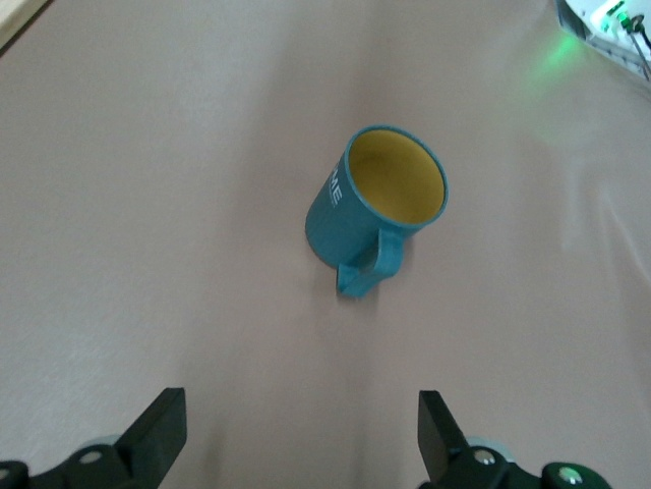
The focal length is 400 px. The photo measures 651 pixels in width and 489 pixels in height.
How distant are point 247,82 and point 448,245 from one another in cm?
24.4

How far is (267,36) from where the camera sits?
0.405 metres

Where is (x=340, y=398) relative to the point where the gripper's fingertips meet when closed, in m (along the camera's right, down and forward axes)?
(0.018, 0.043, 0.113)

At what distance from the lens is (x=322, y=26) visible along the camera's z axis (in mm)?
445

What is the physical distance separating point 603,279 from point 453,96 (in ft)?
0.892

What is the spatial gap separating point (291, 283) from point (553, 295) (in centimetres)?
27.4

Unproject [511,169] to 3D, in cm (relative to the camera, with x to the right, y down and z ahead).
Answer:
(21.3, -9.3, 45.8)

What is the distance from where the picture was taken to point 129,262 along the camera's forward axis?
0.265m

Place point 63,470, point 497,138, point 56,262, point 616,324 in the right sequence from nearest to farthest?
point 63,470 < point 56,262 < point 616,324 < point 497,138

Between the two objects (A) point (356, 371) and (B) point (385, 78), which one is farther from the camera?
(B) point (385, 78)

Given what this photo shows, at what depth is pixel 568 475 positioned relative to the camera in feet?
0.311

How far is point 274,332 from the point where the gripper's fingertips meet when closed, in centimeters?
11.9

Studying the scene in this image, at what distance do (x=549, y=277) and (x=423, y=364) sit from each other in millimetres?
190

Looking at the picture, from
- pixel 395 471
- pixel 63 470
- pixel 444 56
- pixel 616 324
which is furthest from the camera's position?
pixel 444 56

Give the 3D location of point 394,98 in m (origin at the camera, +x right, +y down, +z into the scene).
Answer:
(0.073, -0.167, 0.436)

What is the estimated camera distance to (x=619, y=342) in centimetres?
40.1

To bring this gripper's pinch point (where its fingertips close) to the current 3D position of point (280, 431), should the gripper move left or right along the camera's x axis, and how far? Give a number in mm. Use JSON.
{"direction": "left", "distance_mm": 21}

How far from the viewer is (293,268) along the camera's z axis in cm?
30.6

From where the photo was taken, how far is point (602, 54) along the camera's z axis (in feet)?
2.274

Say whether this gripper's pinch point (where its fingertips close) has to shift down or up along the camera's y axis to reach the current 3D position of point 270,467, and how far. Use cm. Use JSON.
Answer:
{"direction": "down", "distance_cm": 7.3}

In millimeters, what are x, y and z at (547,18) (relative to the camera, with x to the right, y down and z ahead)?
(378, -396, 674)

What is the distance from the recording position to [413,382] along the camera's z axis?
0.301 meters

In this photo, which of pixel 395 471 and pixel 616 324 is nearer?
pixel 395 471

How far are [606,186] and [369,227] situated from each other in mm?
439

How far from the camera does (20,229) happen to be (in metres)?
0.249

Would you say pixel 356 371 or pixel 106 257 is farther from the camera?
pixel 356 371

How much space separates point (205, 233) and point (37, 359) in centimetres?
12.7
